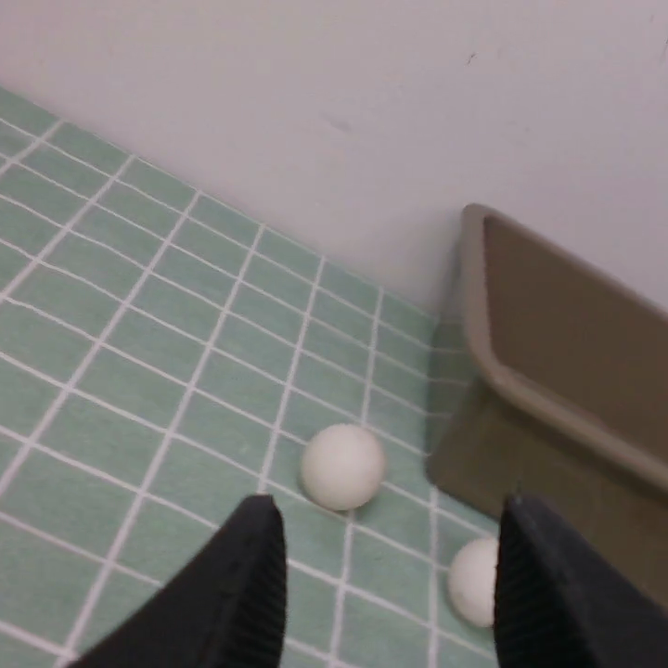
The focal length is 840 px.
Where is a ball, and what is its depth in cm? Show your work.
Pixel: (343, 462)
Endpoints: (343, 424), (343, 510)
Apparent size = 510 - 424 = 86 px
Physical size ≈ 4.0 cm
Distance from the camera = focal length * physical size / apparent size = 840 * 4.0 / 86 = 39.1 cm
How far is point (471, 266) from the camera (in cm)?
48.6
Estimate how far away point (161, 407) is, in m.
0.391
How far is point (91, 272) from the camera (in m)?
0.441
